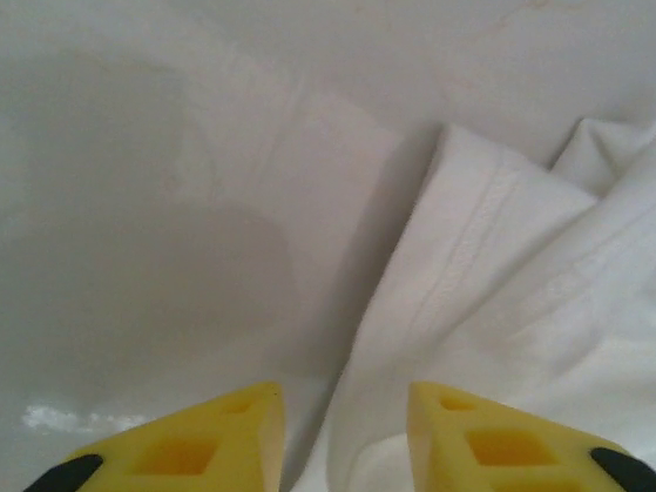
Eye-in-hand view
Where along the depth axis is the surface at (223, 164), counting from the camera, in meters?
About 0.097 m.
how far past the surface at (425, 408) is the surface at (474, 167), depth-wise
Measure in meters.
About 0.037 m.
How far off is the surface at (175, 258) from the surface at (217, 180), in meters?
About 0.019 m.
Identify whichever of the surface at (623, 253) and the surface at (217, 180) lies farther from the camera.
The surface at (623, 253).
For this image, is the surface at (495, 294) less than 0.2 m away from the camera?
Yes.
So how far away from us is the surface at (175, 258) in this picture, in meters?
About 0.098 m.
